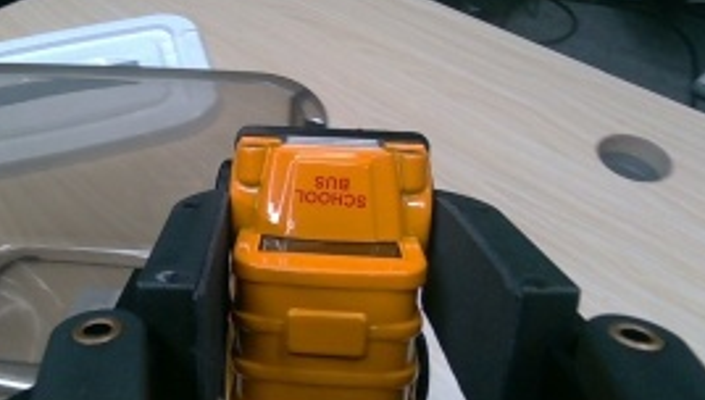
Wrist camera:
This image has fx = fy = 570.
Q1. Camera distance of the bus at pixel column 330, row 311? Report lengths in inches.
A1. 3.5 in from the camera.

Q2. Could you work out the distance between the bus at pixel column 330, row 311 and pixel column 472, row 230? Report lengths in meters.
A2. Somewhere around 0.025 m.

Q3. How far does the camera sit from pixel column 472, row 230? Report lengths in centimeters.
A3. 8.9 cm, roughly.

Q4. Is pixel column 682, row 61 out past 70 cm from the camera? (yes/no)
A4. Yes.

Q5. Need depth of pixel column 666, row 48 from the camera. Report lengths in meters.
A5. Estimated at 1.702 m.

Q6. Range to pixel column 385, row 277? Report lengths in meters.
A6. Its depth is about 0.088 m.

